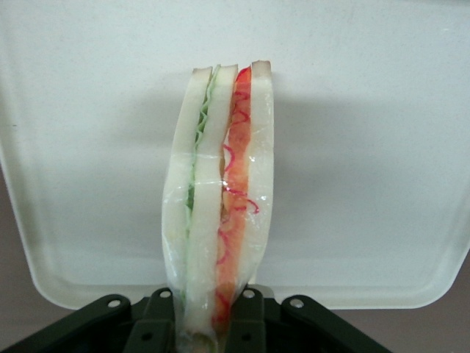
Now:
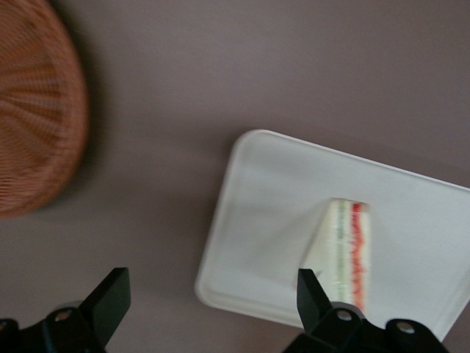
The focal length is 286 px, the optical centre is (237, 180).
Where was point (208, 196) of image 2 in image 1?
out of view
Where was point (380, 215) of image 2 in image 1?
[303, 89]
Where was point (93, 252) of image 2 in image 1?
out of view
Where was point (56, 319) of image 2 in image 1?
on the gripper
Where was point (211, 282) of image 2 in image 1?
[64, 274]
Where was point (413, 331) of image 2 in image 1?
on the gripper
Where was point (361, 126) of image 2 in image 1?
out of view
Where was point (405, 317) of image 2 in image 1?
[389, 257]
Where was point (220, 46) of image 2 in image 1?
out of view
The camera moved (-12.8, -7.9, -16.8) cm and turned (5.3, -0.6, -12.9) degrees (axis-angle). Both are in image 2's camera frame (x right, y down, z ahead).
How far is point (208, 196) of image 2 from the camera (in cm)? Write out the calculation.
In image 1: out of view, so can't triangulate
Estimated depth ≈ 37.0 cm
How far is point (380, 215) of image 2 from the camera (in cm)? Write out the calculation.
In image 1: (303, 89)
Lens distortion: small
With the camera's turn undone = (303, 89) rotated by (-5.3, 0.6, 12.9) degrees = (320, 134)
Disparity in y = 134 − 215 = -81 px
Pixels from centre = 134 − 180 = -46 px
Depth = (focal length × move down − pixels from centre × move ahead) ÷ disparity = (286 × (-7.9) − (-46) × (-16.8)) ÷ (-81) = (-2259.4 − 772.8) ÷ (-81) = -3032.2 ÷ (-81) = 37.4 cm
